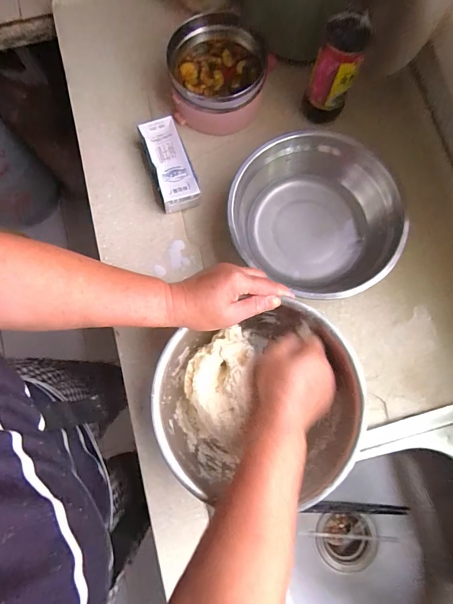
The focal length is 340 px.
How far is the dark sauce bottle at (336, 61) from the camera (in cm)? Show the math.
Endpoints: (354, 11), (317, 124)
True size ≈ 16.4 cm
Apparent size = sqrt((354 - 317)^2 + (124 - 11)^2) = 119 px
Distance from the camera = focal length * true size / apparent size = 340 * 16.4 / 119 = 46.9 cm
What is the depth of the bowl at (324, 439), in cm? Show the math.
Endpoints: (150, 404), (366, 404)
True size ≈ 26.3 cm
Apparent size = 366 - 150 = 216 px
Distance from the camera = focal length * true size / apparent size = 340 * 26.3 / 216 = 41.4 cm
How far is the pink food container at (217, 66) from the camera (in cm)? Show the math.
Endpoints: (217, 11), (217, 136)
True size ≈ 18.8 cm
Apparent size = 136 - 11 = 125 px
Distance from the camera = focal length * true size / apparent size = 340 * 18.8 / 125 = 51.1 cm
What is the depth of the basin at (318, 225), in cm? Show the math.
Endpoints: (226, 216), (408, 216)
True size ≈ 25.3 cm
Apparent size = 408 - 226 = 182 px
Distance from the camera = focal length * true size / apparent size = 340 * 25.3 / 182 = 47.3 cm
